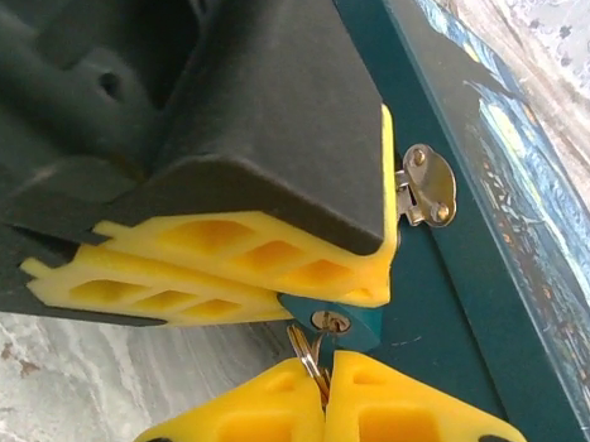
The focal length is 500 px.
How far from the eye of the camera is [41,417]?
0.145 m

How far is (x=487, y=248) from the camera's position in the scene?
11.2 cm

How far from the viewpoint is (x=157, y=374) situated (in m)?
0.165

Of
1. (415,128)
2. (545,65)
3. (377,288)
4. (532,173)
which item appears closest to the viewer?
(377,288)

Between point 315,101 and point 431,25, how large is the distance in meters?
0.117

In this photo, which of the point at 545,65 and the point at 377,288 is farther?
the point at 545,65

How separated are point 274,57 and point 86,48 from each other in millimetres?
24

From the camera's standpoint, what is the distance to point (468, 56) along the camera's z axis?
0.182 metres

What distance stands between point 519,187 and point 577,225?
0.052 meters

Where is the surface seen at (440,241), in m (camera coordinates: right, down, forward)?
(0.035, 0.005, 0.119)

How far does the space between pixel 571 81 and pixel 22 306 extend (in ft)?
1.775

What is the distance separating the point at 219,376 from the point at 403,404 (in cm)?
11.3

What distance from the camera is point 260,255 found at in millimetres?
77

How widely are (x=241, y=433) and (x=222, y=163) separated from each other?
0.046 m

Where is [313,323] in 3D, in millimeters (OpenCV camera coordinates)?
(4, 21, 101)

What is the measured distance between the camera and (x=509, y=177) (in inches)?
5.67

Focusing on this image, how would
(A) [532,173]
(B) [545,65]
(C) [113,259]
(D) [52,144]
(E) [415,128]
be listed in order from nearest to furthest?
(D) [52,144] < (C) [113,259] < (E) [415,128] < (A) [532,173] < (B) [545,65]

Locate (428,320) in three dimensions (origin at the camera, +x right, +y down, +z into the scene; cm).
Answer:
(3.2, 2.4, 11.9)

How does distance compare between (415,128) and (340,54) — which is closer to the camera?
(340,54)

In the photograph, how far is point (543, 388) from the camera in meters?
0.102

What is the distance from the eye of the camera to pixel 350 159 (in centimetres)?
7.1

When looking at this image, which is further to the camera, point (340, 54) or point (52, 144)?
point (340, 54)

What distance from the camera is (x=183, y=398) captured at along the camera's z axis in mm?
166
